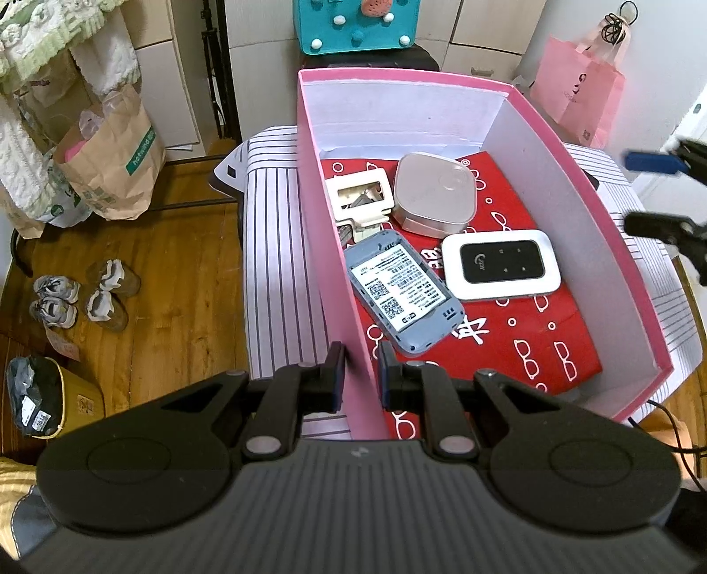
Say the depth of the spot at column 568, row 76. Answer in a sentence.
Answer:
Measured from the camera, the spot at column 568, row 76 is 742 mm away.
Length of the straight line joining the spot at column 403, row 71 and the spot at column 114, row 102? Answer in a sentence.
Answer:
Measured point to point, the spot at column 403, row 71 and the spot at column 114, row 102 are 898 mm apart.
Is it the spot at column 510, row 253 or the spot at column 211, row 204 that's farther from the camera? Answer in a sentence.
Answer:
Of the spot at column 510, row 253 and the spot at column 211, row 204, the more remote from the camera is the spot at column 211, row 204.
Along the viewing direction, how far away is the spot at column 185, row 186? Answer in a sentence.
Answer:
The camera sees the spot at column 185, row 186 at a depth of 1118 mm.
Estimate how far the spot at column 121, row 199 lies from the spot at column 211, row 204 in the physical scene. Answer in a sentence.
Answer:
The actual distance between the spot at column 211, row 204 and the spot at column 121, row 199 is close to 319 mm.
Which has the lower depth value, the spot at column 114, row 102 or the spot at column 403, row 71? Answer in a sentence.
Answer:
Between the spot at column 114, row 102 and the spot at column 403, row 71, the one that comes first in depth is the spot at column 403, row 71.
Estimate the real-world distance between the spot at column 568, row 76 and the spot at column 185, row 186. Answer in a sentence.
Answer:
Going straight from the spot at column 568, row 76 to the spot at column 185, row 186 covers 1409 mm.
